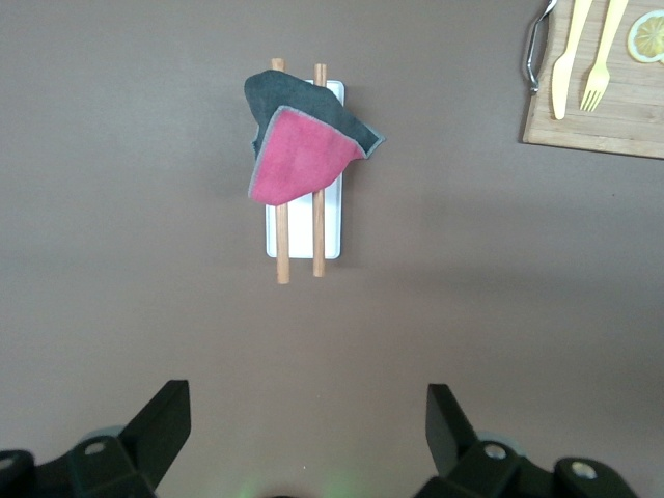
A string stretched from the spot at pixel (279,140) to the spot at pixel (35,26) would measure 0.394 meters.
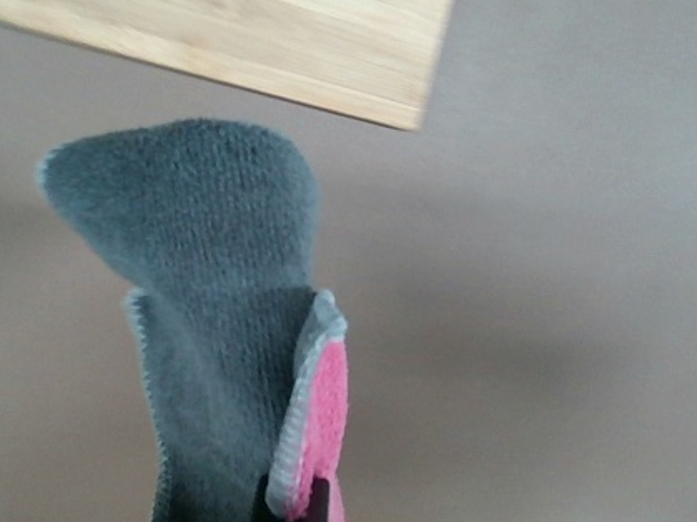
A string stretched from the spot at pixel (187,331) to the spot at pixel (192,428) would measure 0.026 meters.
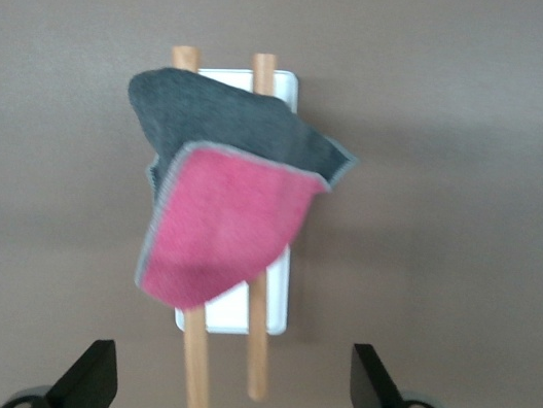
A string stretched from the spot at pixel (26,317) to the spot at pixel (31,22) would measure 0.273 meters.
